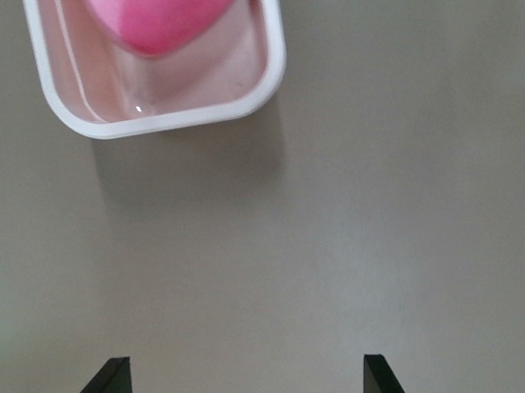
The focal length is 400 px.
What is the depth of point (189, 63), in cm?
50.5
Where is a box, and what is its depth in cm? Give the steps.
Pixel: (149, 122)
Edges: (35, 56), (285, 56)
Apparent span = 285 − 35 = 250 px
Physical span ≈ 24.0 cm
Depth = focal length × physical span / apparent span = 400 × 24.0 / 250 = 38.4 cm
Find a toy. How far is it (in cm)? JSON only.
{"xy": [159, 15], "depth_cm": 38.8}
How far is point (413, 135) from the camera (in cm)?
50.5
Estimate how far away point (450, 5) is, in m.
0.487
